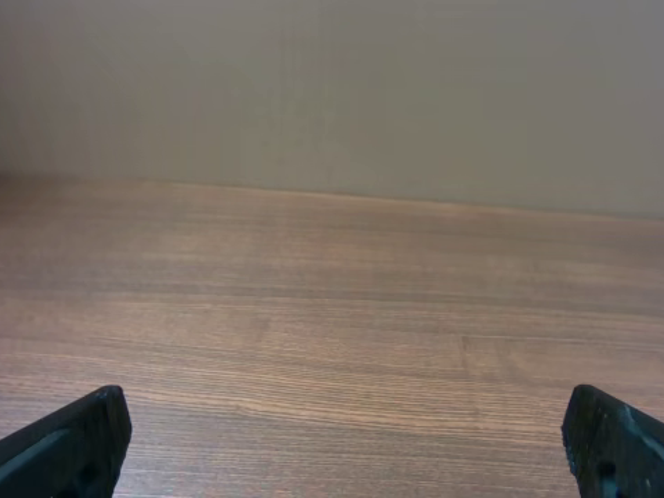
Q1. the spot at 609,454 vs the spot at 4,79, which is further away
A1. the spot at 4,79

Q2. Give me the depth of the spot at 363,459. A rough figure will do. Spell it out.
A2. two hundred seventy-six millimetres

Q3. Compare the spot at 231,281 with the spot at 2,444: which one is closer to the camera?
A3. the spot at 2,444

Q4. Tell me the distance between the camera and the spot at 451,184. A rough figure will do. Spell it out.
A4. six hundred seventeen millimetres

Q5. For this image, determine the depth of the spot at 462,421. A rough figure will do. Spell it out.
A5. three hundred three millimetres

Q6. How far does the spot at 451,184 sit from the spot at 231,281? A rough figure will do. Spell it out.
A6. three hundred thirty-nine millimetres

